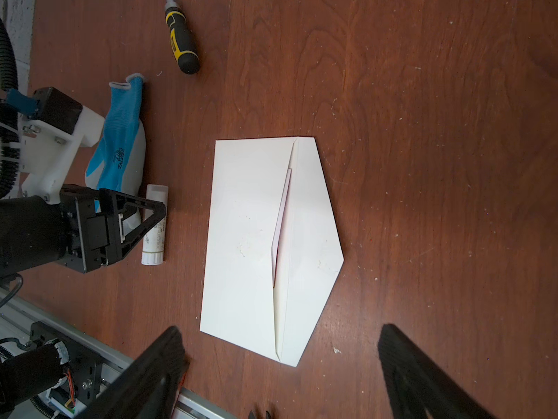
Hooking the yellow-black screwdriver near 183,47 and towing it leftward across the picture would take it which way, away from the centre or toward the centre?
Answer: Away from the centre.
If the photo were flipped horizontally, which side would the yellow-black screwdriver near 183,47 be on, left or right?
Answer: Right.
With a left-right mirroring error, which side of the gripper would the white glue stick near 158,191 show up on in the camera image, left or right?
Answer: Right.
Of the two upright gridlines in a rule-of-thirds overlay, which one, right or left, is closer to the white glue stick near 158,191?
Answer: Left.
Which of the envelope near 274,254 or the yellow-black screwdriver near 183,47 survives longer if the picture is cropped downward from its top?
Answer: The envelope.
